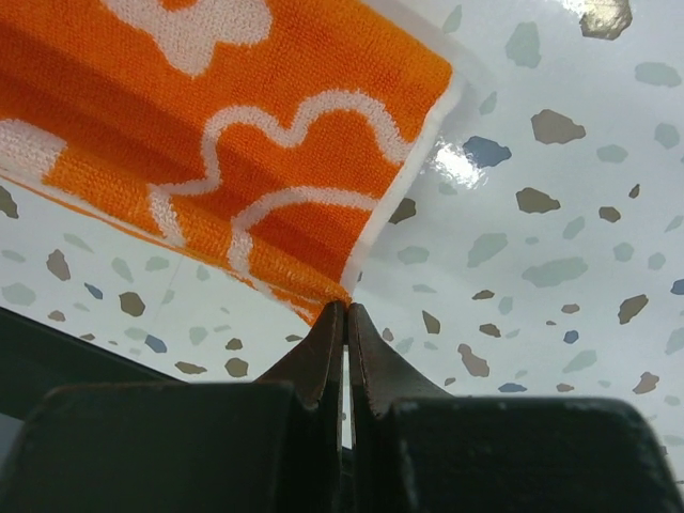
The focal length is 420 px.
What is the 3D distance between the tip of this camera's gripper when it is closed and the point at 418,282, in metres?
0.07

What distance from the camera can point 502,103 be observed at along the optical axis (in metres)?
0.15

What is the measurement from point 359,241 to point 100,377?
0.698 feet

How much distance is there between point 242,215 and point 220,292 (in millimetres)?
83

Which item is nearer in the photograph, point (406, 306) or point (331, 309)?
point (331, 309)

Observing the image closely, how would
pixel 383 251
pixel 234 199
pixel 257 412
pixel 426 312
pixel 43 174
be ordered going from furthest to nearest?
pixel 426 312 → pixel 383 251 → pixel 234 199 → pixel 43 174 → pixel 257 412

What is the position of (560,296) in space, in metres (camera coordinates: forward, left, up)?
(0.202, -0.102, -0.016)

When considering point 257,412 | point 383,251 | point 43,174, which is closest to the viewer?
point 257,412

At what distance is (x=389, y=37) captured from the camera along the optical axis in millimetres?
133

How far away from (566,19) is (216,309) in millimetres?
199

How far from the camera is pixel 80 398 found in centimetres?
3.3

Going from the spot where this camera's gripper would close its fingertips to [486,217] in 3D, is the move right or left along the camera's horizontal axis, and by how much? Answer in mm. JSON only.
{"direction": "right", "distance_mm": 60}

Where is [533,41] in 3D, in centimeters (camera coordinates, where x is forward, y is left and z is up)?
(13.9, -6.1, 7.4)

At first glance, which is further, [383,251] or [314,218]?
[383,251]

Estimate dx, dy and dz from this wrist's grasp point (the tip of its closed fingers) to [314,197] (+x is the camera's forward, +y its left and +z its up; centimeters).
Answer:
(0.7, 1.2, 4.2)

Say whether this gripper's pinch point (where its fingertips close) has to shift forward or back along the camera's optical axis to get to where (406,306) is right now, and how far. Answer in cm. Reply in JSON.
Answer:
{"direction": "forward", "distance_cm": 6.5}

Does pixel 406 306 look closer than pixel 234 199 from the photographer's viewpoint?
No

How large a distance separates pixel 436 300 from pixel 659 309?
0.11 m

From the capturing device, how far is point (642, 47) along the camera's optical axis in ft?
0.45

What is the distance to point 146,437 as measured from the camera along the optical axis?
0.03 m

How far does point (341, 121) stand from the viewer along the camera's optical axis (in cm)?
14.4

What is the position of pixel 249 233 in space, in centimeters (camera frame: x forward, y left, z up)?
(14.8, 3.5, 1.0)

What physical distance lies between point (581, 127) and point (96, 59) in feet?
0.56

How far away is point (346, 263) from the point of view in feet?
0.55

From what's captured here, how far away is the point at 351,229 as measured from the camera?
0.535ft

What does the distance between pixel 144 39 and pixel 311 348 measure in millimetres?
112

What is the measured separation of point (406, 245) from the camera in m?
0.19
